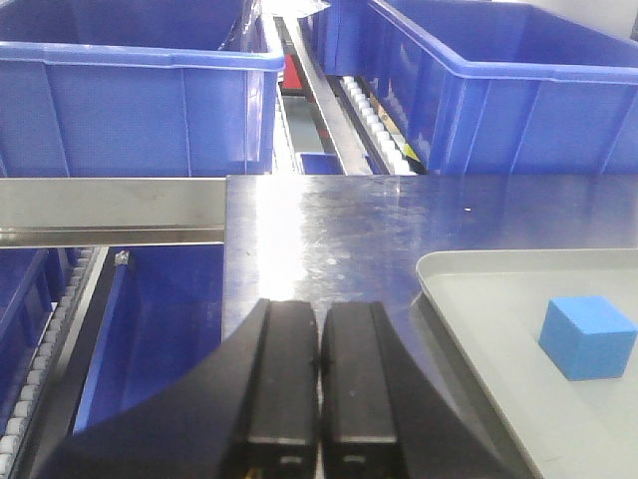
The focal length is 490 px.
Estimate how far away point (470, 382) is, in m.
0.299
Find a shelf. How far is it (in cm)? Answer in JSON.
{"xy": [111, 205], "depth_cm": 59.8}
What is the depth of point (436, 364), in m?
0.312
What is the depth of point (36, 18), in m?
0.753
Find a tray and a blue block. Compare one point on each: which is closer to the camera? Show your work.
Tray: at (478, 300), depth ≈ 36.9 cm
Blue block: at (587, 336), depth ≈ 28.0 cm
Depths: 28.0 < 36.9
Answer: blue block
